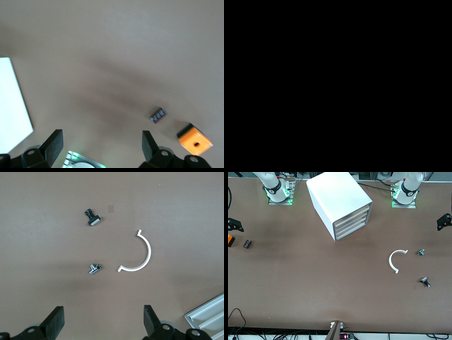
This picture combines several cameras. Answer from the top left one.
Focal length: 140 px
Prompt: How far forward of the tool tip is the black block at pixel x=158, y=114, along the tool axis in centimeters? Leave out the unit.
Response: 33.8

Prompt: Check whether the black block at pixel x=158, y=114 lies right of the TCP. True or false?
Response: True.

